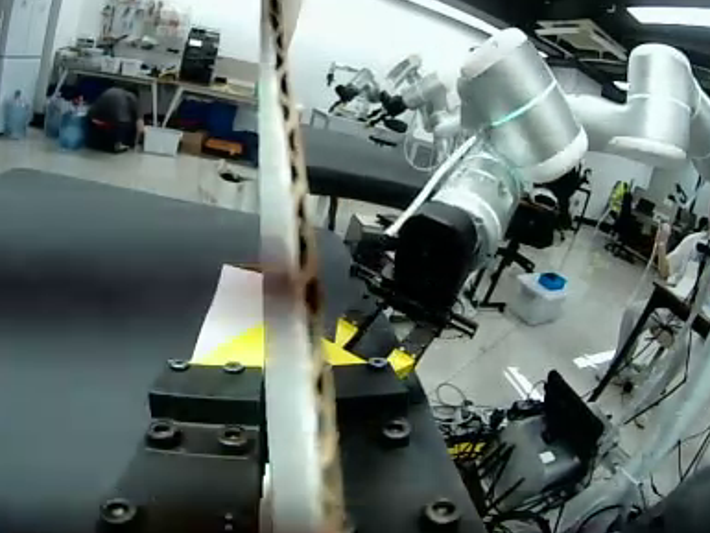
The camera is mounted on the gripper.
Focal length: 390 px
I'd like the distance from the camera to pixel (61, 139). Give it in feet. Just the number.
9.0

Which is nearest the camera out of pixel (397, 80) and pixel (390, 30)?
pixel (397, 80)

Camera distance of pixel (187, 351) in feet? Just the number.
1.1

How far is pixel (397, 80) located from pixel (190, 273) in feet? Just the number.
6.7

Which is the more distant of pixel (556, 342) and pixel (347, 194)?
pixel (556, 342)

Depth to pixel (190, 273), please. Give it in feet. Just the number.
1.5

